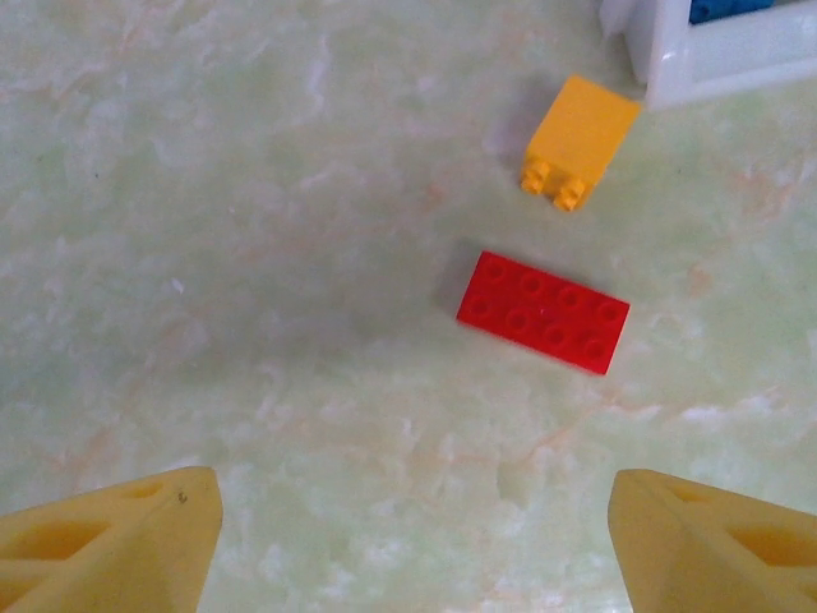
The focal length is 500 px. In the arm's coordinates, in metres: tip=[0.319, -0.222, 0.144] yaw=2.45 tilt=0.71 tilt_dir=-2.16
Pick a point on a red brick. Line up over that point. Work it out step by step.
Red brick: at (544, 310)
Where the gripper would land: (441, 432)
Gap right in the picture ≈ 0.042 m
Gap up in the picture ≈ 0.049 m
Picture right, in the arm's axes = (cos(yaw), sin(yaw)) = (cos(2.45), sin(2.45)) = (-0.770, 0.638)
Picture up, in the arm's axes = (-sin(yaw), cos(yaw)) = (-0.638, -0.770)
Move = gap right × picture right + gap up × picture up = 0.042 × (-0.770, 0.638) + 0.049 × (-0.638, -0.770) = (-0.064, -0.011) m
New position = tip + move = (0.319, -0.222) + (-0.064, -0.011) = (0.255, -0.233) m
Distance to move = √((-0.064)² + (-0.011)²) = 0.065 m
Lined up already (within 0.02 m)? 0.065 ≥ 0.02, so no
